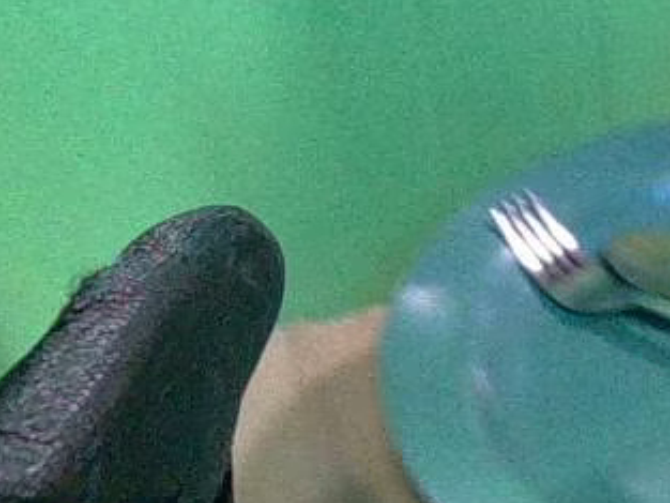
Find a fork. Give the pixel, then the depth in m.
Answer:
(540, 255), 0.292 m

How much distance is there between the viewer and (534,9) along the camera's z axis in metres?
0.377

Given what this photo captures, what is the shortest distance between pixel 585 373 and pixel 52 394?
209 millimetres

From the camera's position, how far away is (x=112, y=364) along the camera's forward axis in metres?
0.071

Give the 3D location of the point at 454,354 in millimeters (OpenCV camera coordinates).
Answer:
(36, 31, 261)

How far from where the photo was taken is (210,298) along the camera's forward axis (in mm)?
85

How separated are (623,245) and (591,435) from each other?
0.266 feet

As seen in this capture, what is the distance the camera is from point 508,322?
271mm

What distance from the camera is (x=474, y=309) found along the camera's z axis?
0.906 feet

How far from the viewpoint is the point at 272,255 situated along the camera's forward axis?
0.337 ft

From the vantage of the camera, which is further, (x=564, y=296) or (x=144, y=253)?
(x=564, y=296)

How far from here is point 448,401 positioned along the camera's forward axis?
0.245 meters

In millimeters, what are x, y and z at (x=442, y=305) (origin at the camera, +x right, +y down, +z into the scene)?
(34, 17, 277)

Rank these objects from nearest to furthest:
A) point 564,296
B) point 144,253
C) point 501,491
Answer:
point 144,253
point 501,491
point 564,296

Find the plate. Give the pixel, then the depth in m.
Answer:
(643, 467), 0.225 m

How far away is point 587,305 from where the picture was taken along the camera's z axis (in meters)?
0.270

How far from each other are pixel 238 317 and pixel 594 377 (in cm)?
18.3

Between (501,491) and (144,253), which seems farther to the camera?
(501,491)
